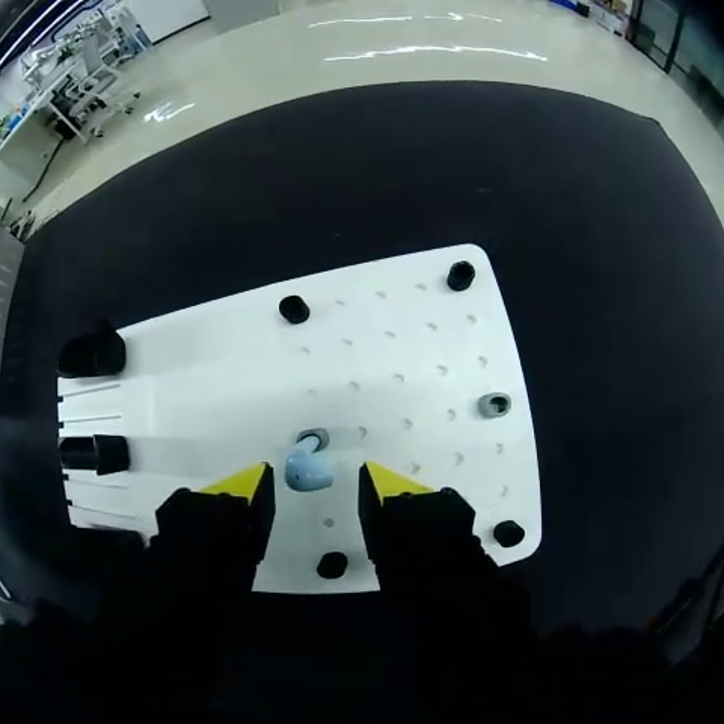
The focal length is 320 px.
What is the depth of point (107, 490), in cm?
15.6
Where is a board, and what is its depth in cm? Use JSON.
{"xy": [374, 340], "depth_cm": 14.6}
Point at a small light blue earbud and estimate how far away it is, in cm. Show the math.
Position in the image: (309, 466)
Endpoints: (284, 479), (325, 459)
Size in the image = √((325 − 284)² + (479 − 459)²) = 46 px
Real size ≈ 1.6 cm
Depth = focal length × real size ÷ size in the image = 320 × 1.6 ÷ 46 = 11.1 cm
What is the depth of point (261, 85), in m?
1.42
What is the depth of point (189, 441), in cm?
15.2
